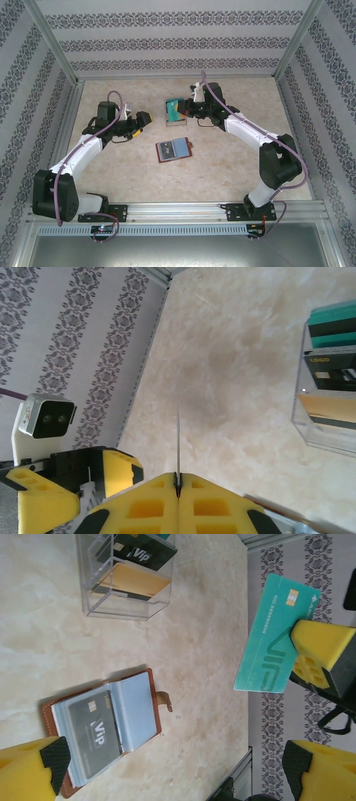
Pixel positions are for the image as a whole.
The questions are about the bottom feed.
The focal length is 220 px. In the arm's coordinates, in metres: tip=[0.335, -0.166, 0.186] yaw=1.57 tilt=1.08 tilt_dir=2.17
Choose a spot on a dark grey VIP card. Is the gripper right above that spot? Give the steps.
Dark grey VIP card: pixel (94, 726)
Where the gripper would land: (10, 714)
Gap right in the picture ≈ 0.077 m
Gap up in the picture ≈ -0.021 m
Picture right, in the arm's axes = (cos(yaw), sin(yaw)) = (cos(1.57), sin(1.57)) = (0.001, 1.000)
Picture up, in the arm's axes = (-sin(yaw), cos(yaw)) = (-1.000, 0.001)
Move = gap right × picture right + gap up × picture up = 0.077 × (0.001, 1.000) + (-0.021) × (-1.000, 0.001) = (0.021, 0.077) m
Goal = tip + move = (0.335, -0.166) + (0.021, 0.077) = (0.356, -0.089) m
Length of the move = √(0.021² + 0.077²) = 0.080 m
Lined up (within 0.02 m)? 0.080 ≥ 0.02, so no
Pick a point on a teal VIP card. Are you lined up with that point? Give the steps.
Teal VIP card: pixel (276, 634)
Where the gripper would land: (10, 714)
Gap right in the picture ≈ 0.097 m
Gap up in the picture ≈ 0.065 m
Picture right, in the arm's axes = (cos(yaw), sin(yaw)) = (cos(1.57), sin(1.57)) = (0.001, 1.000)
Picture up, in the arm's axes = (-sin(yaw), cos(yaw)) = (-1.000, 0.001)
Move = gap right × picture right + gap up × picture up = 0.097 × (0.001, 1.000) + 0.065 × (-1.000, 0.001) = (-0.065, 0.097) m
Goal = tip + move = (0.335, -0.166) + (-0.065, 0.097) = (0.270, -0.069) m
Length of the move = √((-0.065)² + 0.097²) = 0.117 m
Lined up (within 0.02 m)? 0.117 ≥ 0.02, so no
